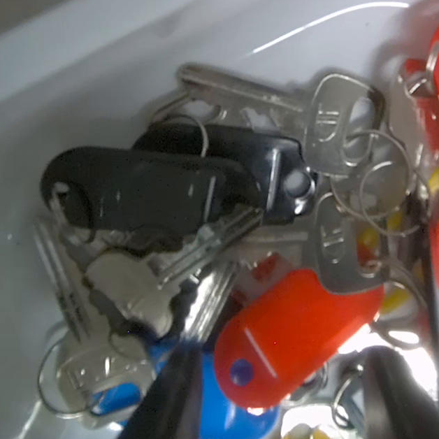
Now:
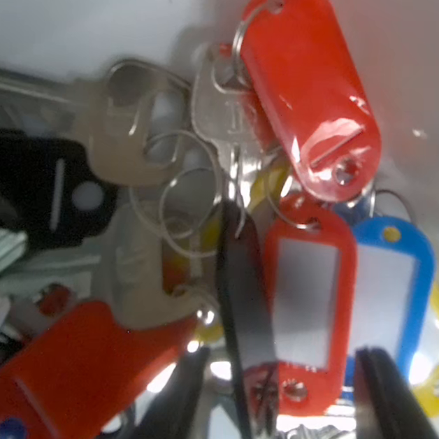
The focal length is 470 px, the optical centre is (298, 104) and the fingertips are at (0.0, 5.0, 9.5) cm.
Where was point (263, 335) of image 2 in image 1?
[436, 308]
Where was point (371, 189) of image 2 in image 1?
out of view
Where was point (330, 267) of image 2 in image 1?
out of view
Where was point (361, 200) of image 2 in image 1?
out of view
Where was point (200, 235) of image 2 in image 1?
[391, 219]
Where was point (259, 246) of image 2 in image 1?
[433, 230]
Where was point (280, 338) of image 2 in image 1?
out of view
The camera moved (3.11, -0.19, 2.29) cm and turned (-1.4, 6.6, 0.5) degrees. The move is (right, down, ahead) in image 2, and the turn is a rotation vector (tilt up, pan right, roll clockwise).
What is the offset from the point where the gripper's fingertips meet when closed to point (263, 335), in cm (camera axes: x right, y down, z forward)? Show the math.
Match in image 1: (436, 308)
Lens distortion: small
Corrected for the turn = (436, 308) rotated by (1.4, -6.6, -0.5) degrees = (379, 288)
Parallax in x = 379 - 263 = 116 px
Pixels from centre = 379 - 298 = 81 px
Depth = (focal length * move right - pixels from centre * move ahead) / parallax = (470 * 3.11 - 81 * 2.29) / 116 = (1461.7 - 185.49) / 116 = 1276.21 / 116 = 11.0 cm
Right of the camera ≈ -0.8 cm
Down from the camera ≈ 5.1 cm
From the fingertips = (right, down, depth) - fingertips = (-0.8, 5.1, 11.0) - (0.0, 5.0, 9.5) = (-0.8, 0.1, 1.5) cm
Between the fingers? maybe
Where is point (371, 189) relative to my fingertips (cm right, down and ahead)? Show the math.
Match in image 1: out of view, so can't triangulate
Depth ≈ 11.4 cm
Right of the camera ≈ 1.8 cm
Down from the camera ≈ 1.9 cm
From the fingertips = (right, down, depth) - fingertips = (1.8, 1.9, 11.4) - (0.0, 5.0, 9.5) = (1.8, -3.1, 1.9) cm
Between the fingers? no
